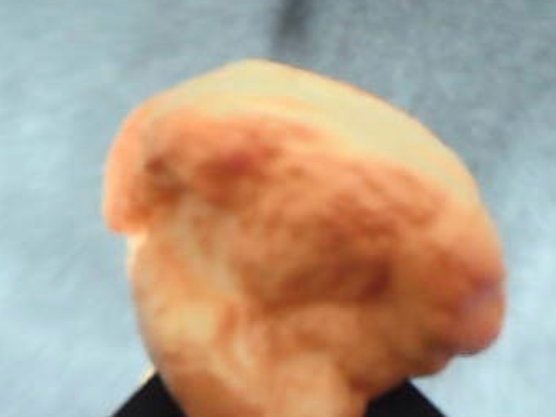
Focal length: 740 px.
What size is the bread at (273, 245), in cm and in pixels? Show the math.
Actual size ≈ 4.5 cm
Edge pixels: (136, 110), (407, 377)
Size in the image = √((407 − 136)² + (377 − 110)²) = 380 px
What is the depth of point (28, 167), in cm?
16.6
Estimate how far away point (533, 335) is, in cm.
16.6
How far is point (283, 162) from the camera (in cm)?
8.1
